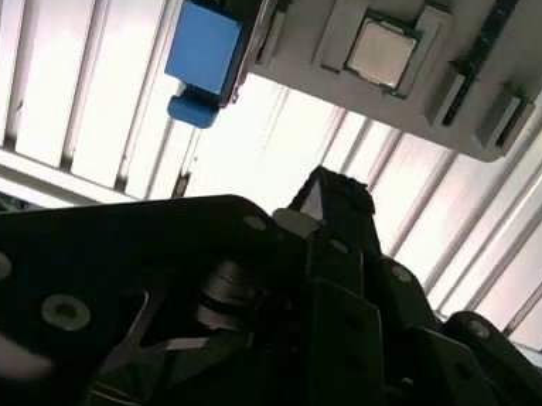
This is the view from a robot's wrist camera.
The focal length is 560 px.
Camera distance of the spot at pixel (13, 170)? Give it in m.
0.415 meters
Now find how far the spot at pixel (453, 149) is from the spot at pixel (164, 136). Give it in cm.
19.2 centimeters
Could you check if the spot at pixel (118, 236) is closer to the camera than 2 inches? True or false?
false
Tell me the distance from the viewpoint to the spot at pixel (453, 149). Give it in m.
0.362 meters
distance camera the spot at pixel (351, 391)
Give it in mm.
76 millimeters
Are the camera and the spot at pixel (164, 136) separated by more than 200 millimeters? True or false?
true
